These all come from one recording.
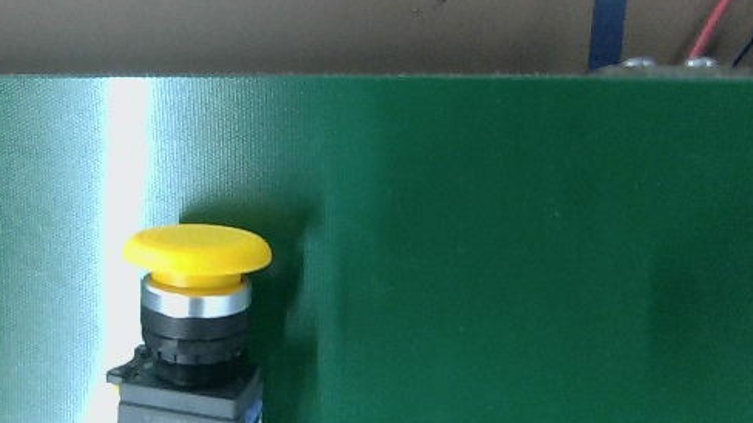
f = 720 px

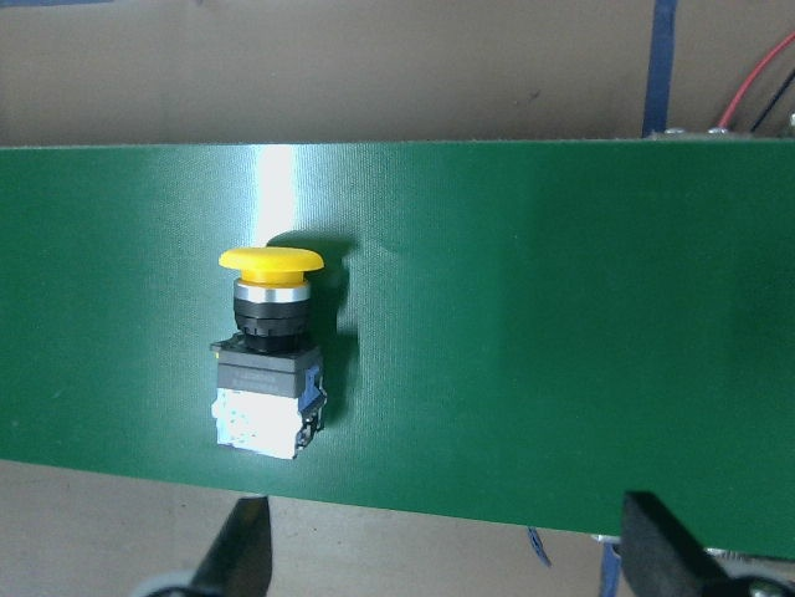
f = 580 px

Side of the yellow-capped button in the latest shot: left.
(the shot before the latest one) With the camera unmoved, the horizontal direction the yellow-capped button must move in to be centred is right.
